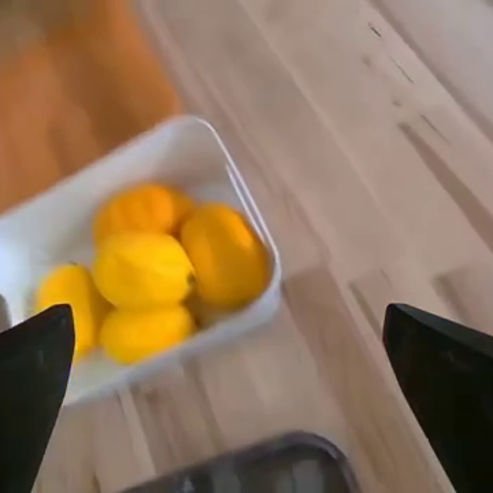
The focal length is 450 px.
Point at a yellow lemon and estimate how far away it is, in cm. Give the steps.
Location: (140, 333)
Opposite edges: (100, 338), (193, 331)
Apparent size = √((193 − 100)² + (338 − 331)²) = 93 px
True size ≈ 6.4 cm
Depth = focal length × true size / apparent size = 450 × 6.4 / 93 = 31.0 cm
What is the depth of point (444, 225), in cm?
30.3
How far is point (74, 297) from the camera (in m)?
0.316
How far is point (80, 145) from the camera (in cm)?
42.2
